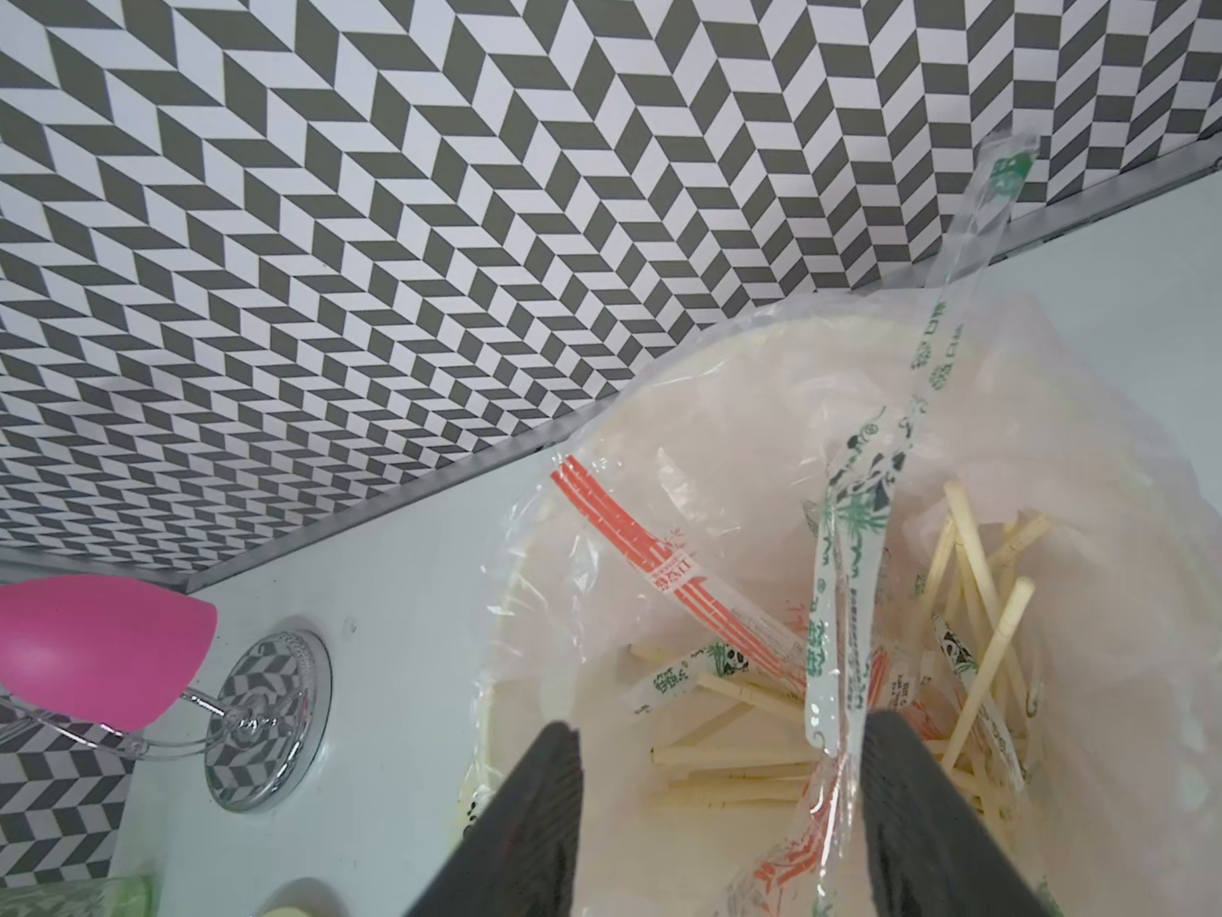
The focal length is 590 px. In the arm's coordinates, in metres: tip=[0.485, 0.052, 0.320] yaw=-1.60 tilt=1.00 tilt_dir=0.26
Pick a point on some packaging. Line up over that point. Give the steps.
Packaging: pixel (754, 488)
Spot straight below the gripper: (896, 744)
Error right in the picture ≈ -0.017 m
Error up in the picture ≈ 0.079 m
Picture right, in the arm's axes = (cos(yaw), sin(yaw)) = (cos(-1.60), sin(-1.60)) = (-0.029, -1.000)
Picture up, in the arm's axes = (-sin(yaw), cos(yaw)) = (1.000, -0.029)
Move = error right × picture right + error up × picture up = -0.017 × (-0.029, -1.000) + 0.079 × (1.000, -0.029) = (0.079, 0.015) m
New position = tip + move = (0.485, 0.052) + (0.079, 0.015) = (0.564, 0.067) m
Distance to move = √(0.079² + 0.015²) = 0.080 m
Lined up to begin with (within 0.02 m)? 0.080 ≥ 0.02, so no
